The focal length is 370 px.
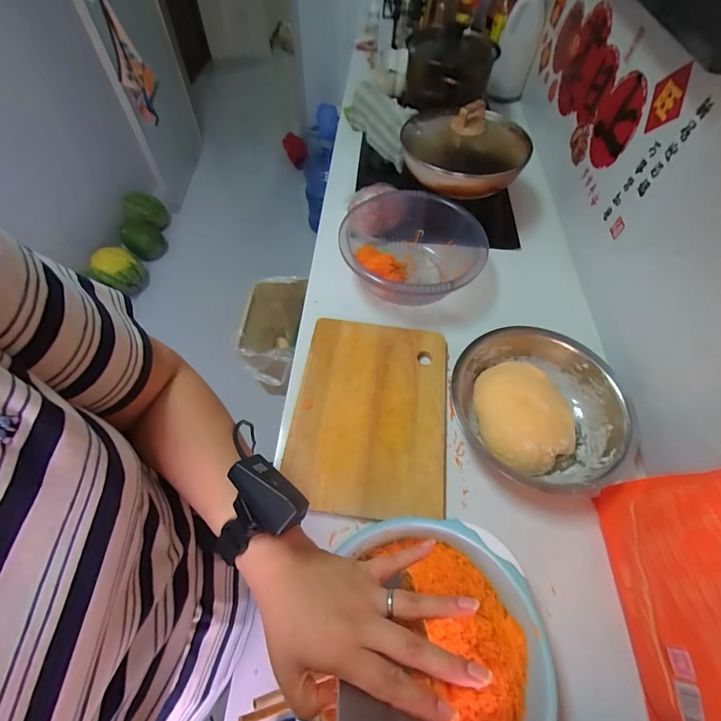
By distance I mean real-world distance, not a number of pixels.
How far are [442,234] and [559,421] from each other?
484 millimetres

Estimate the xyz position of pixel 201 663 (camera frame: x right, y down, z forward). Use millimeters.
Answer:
(-154, 293, 356)

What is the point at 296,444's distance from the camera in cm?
60.0

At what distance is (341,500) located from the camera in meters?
0.557

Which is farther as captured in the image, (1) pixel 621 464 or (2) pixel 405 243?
(2) pixel 405 243

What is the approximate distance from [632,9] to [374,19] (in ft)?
3.776

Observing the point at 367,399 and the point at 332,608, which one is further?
the point at 367,399

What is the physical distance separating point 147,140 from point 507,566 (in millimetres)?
2450

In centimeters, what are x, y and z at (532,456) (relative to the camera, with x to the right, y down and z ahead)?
(26.3, 14.8, 56.4)

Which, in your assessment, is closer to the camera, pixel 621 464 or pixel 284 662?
pixel 284 662

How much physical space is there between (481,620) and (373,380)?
37.1 centimetres

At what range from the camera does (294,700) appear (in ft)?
0.916

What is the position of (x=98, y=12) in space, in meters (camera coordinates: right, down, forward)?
(-1.000, -1.329, 1.404)

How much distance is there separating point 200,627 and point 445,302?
0.651m

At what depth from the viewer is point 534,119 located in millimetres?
1087

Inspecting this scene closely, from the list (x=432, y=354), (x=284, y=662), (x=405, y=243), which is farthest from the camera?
(x=405, y=243)

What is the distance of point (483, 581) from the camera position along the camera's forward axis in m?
0.470

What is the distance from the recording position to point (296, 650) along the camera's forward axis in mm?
282

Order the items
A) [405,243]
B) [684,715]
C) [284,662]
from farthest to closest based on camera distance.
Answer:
[405,243] > [684,715] > [284,662]

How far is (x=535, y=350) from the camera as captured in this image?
665 mm

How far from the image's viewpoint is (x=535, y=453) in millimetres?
563

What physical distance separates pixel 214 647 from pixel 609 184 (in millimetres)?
1011

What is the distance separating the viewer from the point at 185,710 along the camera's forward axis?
35.3cm
